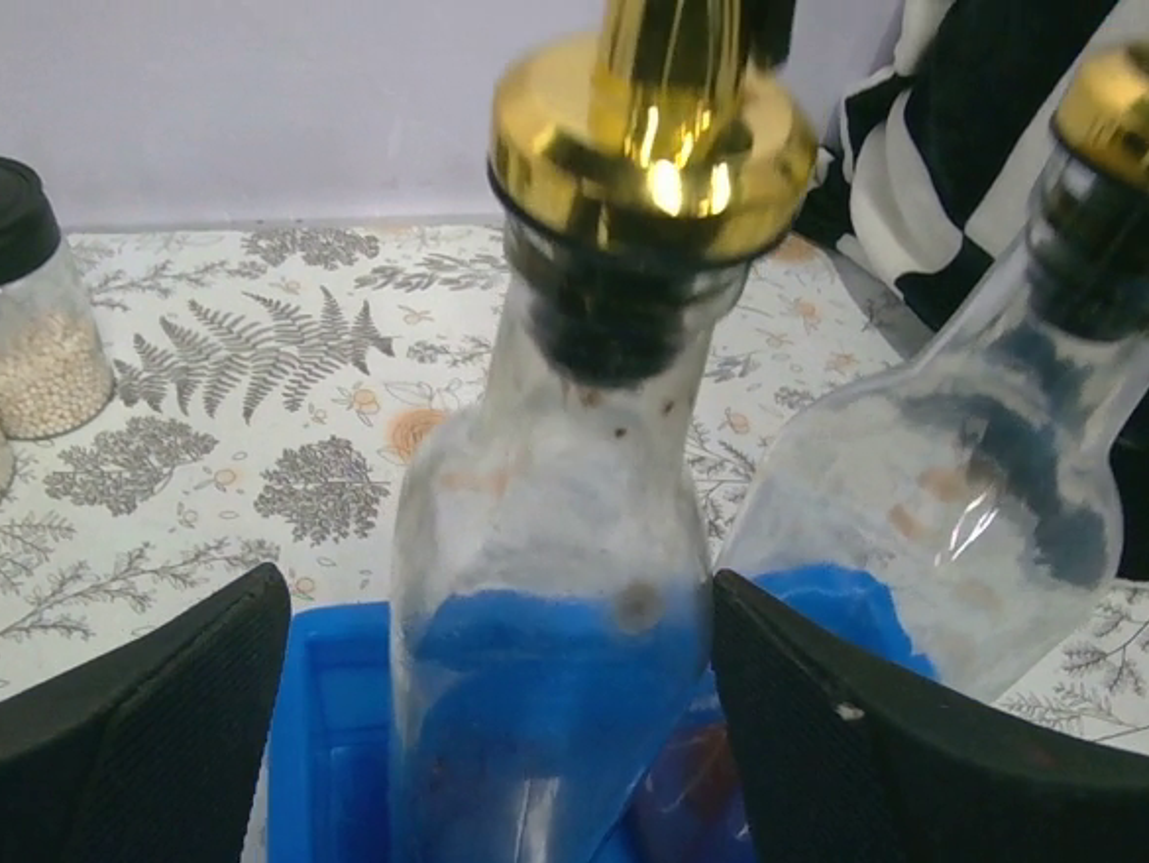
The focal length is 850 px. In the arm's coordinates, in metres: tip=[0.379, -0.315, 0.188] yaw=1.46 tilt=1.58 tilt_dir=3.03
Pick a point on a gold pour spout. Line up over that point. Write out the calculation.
Gold pour spout: at (651, 128)
Spot straight below the gripper: (500, 587)
Error right in the image ≈ 0.006 m
Error up in the image ≈ -0.003 m
Image right, in the arm's axes = (cos(yaw), sin(yaw)) = (cos(1.46), sin(1.46)) = (0.111, 0.994)
Image up, in the arm's axes = (-sin(yaw), cos(yaw)) = (-0.994, 0.111)
Move = error right · image right + error up · image up = 0.006 · (0.111, 0.994) + (-0.003) · (-0.994, 0.111) = (0.004, 0.006) m
Target = tip + move = (0.379, -0.315) + (0.004, 0.006) = (0.383, -0.309) m
Distance to move = √(0.004² + 0.006²) = 0.007 m
Lined up already (within 0.02 m)? 0.007 < 0.02, so yes
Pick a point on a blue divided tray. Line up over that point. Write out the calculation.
Blue divided tray: at (332, 633)
Spot straight below the gripper: (500, 587)
Error right in the image ≈ -0.042 m
Error up in the image ≈ 0.048 m (measured parallel to the ground, though from here the point appears below the landing spot)
Image right, in the arm's axes = (cos(yaw), sin(yaw)) = (cos(1.46), sin(1.46)) = (0.111, 0.994)
Image up, in the arm's axes = (-sin(yaw), cos(yaw)) = (-0.994, 0.111)
Move = error right · image right + error up · image up = -0.042 · (0.111, 0.994) + 0.048 · (-0.994, 0.111) = (-0.052, -0.036) m
Target = tip + move = (0.379, -0.315) + (-0.052, -0.036) = (0.327, -0.351) m
Distance to move = √((-0.052)² + (-0.036)²) = 0.063 m
Lined up already (within 0.02 m)? 0.063 ≥ 0.02, so no
